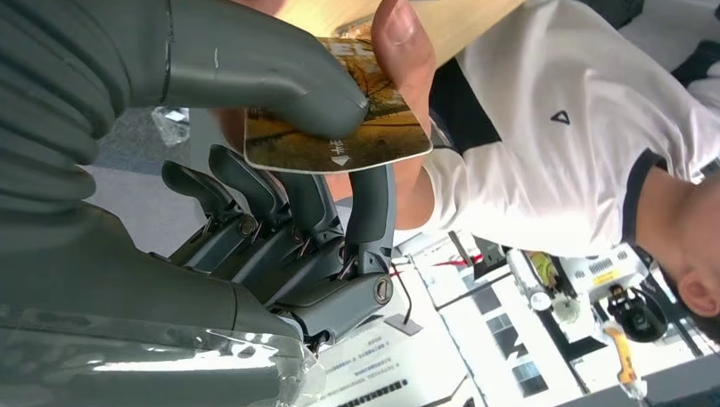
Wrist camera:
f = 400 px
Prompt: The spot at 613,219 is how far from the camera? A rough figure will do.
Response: 59 centimeters

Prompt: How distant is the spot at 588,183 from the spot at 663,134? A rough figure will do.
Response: 14 centimeters

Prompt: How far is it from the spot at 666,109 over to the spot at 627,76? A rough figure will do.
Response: 7 centimeters

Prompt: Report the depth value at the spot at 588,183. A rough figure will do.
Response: 59 centimeters

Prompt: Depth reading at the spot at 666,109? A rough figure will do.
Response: 59 centimeters

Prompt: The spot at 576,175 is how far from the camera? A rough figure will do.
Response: 59 centimeters

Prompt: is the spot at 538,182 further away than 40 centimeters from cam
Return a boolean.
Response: true

